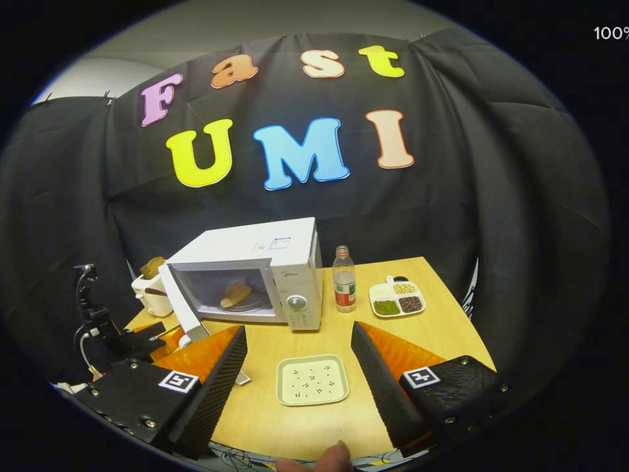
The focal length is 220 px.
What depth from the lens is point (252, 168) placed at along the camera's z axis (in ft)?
2.541

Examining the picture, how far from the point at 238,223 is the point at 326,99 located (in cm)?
70.1

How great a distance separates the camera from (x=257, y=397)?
310 mm

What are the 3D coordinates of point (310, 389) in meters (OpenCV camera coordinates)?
(0.000, 0.361, 0.328)

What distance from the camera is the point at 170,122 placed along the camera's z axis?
0.677 m

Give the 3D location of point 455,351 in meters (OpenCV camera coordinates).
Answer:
(0.340, 0.299, 0.340)

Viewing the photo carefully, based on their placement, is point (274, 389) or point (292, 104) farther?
point (292, 104)

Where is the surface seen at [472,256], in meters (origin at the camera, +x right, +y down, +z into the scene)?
(0.777, 0.107, 0.817)

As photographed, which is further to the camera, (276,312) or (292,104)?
(292,104)

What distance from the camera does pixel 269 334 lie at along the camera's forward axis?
0.509m

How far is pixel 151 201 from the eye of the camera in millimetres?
803

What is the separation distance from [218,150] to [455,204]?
1.049 meters

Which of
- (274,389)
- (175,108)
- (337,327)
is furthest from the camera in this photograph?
(175,108)

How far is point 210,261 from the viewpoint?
471 mm

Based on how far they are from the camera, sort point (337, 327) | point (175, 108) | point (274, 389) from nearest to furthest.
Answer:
point (274, 389) < point (337, 327) < point (175, 108)

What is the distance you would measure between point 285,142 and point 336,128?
212mm

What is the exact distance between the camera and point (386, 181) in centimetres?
78.2

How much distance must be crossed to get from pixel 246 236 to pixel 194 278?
23.9 cm

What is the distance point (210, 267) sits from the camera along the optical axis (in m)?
0.476

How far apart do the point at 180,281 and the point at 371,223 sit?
2.391 feet

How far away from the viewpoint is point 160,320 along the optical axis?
56.1 centimetres

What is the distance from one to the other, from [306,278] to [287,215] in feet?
1.516

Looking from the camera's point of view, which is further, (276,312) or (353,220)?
(353,220)
